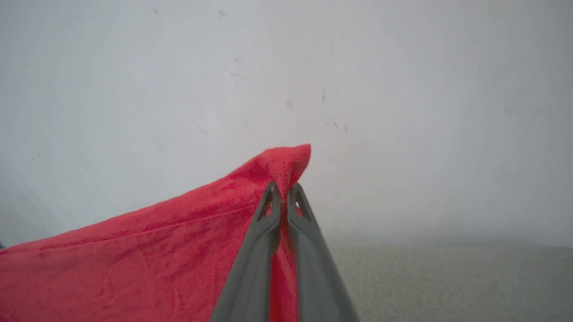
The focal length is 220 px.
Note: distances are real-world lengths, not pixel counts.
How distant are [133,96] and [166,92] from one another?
86 mm

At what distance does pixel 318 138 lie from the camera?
427mm

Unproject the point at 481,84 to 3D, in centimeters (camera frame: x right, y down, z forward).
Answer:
(30.0, -11.5, 32.6)

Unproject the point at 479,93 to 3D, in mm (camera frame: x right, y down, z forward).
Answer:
(303, -103, 333)

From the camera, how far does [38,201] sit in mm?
802

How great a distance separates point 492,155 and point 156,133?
2.198 feet

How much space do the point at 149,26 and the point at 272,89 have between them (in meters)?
0.251

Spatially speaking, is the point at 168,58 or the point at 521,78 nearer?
the point at 521,78

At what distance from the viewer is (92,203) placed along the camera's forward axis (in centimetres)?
71.4

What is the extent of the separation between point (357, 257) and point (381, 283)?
6.2 cm

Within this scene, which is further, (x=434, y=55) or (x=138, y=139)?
(x=138, y=139)

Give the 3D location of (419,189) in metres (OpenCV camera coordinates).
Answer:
(0.267, 0.059, 0.433)

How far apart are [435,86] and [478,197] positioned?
24.4cm

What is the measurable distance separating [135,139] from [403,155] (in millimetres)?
594

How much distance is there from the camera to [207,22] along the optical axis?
1.215 ft

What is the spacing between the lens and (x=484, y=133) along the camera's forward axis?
0.358 m

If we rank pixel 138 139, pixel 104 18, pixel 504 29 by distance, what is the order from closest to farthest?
pixel 504 29, pixel 104 18, pixel 138 139

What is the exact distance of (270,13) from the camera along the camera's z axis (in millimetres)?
344

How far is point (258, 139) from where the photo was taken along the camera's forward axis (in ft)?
1.497

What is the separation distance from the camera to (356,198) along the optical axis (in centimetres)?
47.6

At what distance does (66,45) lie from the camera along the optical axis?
443 millimetres

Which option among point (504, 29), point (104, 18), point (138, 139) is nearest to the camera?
point (504, 29)
